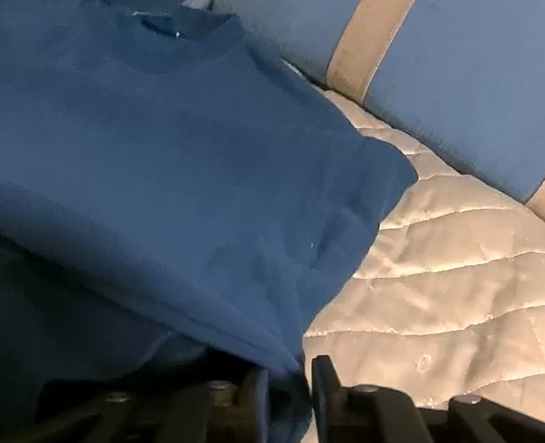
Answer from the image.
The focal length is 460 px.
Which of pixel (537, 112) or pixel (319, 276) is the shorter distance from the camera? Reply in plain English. Should be pixel (319, 276).
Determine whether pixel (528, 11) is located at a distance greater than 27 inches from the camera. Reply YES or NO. NO
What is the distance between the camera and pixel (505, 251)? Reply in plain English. I'd estimate 11.7 inches.
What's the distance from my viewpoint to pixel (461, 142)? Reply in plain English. Estimated at 14.8 inches.
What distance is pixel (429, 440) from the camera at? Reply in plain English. Around 2.8 inches.
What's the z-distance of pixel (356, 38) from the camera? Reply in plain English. About 15.4 inches.
